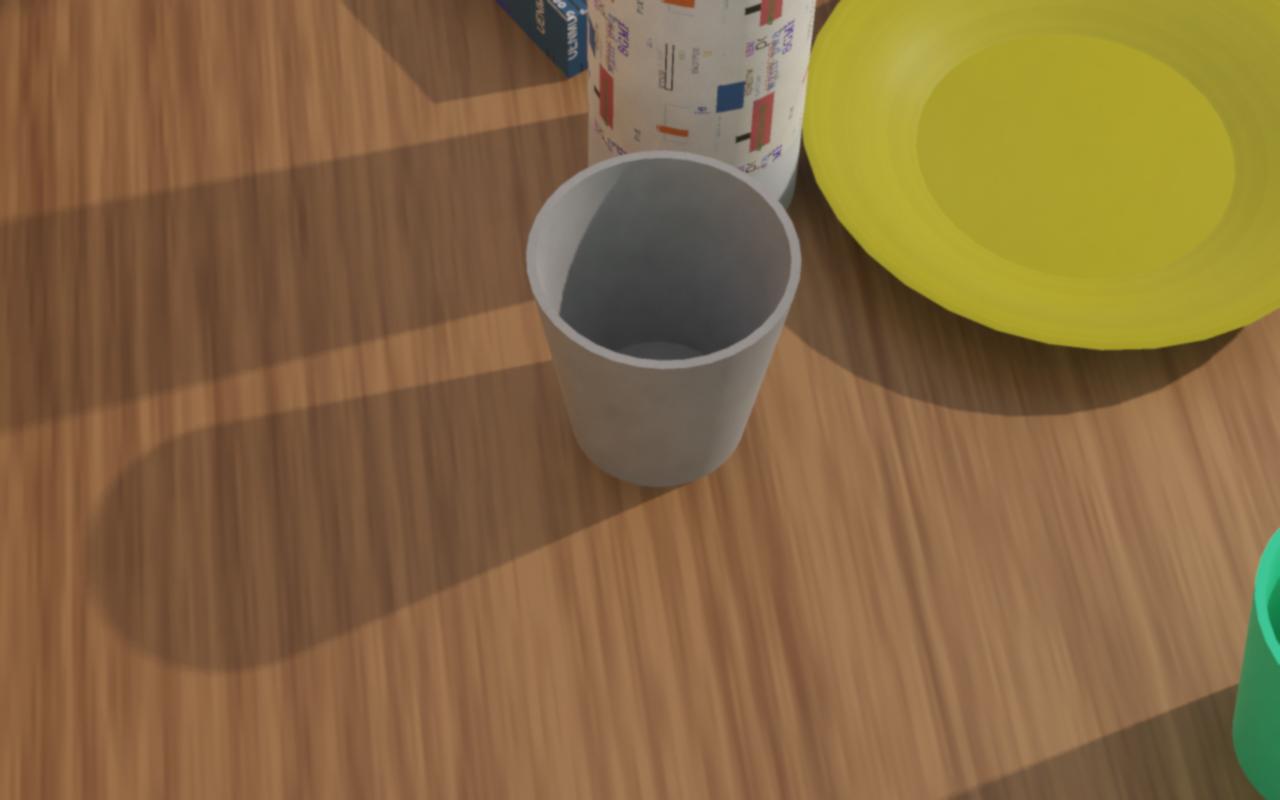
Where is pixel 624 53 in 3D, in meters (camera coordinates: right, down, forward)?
(-0.005, -0.113, 0.777)

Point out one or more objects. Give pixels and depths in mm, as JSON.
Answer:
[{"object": "plate", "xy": [1059, 159], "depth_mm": 873}]

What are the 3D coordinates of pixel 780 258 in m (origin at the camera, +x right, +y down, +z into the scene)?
(0.045, -0.045, 0.753)

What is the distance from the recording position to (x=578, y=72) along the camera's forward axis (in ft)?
2.941

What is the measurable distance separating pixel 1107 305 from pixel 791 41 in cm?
15.0

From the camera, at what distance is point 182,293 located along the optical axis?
2.748ft

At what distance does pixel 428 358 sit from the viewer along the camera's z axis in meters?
0.823

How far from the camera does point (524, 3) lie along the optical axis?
89.5 centimetres

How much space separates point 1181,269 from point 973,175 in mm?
83

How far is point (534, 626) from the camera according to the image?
765 millimetres

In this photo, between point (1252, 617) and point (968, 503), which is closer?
point (1252, 617)

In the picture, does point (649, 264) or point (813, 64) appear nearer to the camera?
point (649, 264)

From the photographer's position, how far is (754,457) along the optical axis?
80.2cm

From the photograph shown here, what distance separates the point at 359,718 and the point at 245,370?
0.463ft

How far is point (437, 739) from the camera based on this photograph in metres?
0.742

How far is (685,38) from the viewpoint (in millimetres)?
757

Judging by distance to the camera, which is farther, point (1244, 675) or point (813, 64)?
point (813, 64)

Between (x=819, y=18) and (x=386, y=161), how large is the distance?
178 millimetres
